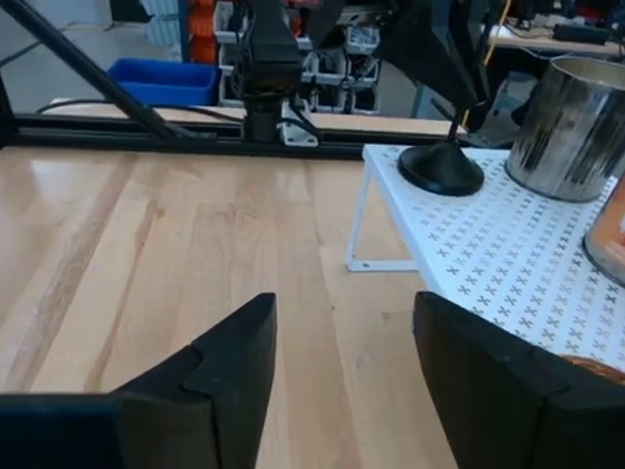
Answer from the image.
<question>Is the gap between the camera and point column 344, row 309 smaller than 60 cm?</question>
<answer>yep</answer>
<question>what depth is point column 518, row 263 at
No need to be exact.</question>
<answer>26 cm</answer>
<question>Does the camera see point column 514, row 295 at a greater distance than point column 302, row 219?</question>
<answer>nope</answer>
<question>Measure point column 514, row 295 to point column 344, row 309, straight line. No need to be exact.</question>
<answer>19 cm</answer>
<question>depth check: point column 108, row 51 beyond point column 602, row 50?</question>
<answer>yep</answer>
